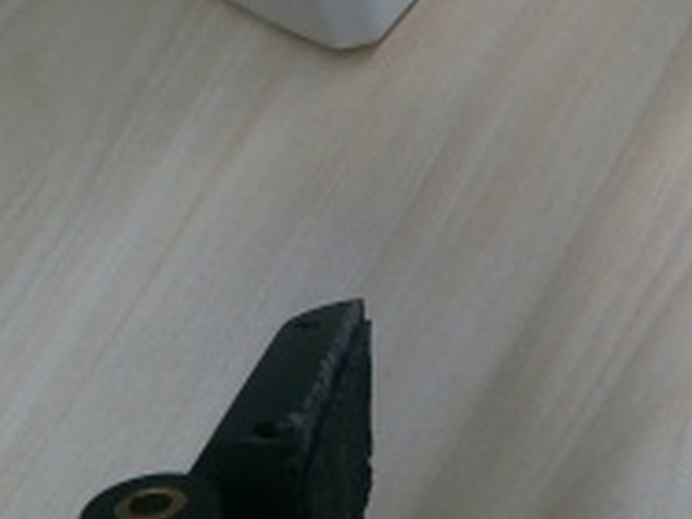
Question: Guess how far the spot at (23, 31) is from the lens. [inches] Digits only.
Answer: 8.9

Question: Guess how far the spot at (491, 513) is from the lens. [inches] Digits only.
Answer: 6.7

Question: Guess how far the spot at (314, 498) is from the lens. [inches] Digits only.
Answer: 3.0

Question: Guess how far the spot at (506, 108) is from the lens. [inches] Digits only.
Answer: 7.7

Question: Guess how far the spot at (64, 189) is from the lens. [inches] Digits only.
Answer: 8.3

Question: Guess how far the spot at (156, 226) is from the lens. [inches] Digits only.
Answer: 8.0

